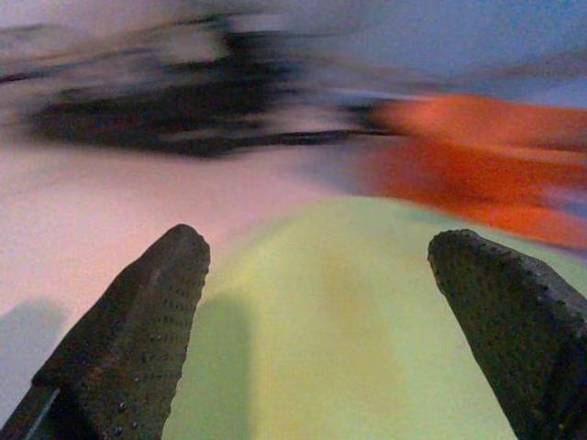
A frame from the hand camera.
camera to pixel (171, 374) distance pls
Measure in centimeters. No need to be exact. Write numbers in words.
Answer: seven centimetres
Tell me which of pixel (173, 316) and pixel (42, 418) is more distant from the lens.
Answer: pixel (173, 316)
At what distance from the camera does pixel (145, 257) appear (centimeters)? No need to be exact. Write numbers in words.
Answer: eight centimetres
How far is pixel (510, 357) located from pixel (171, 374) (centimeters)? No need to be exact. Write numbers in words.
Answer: seven centimetres
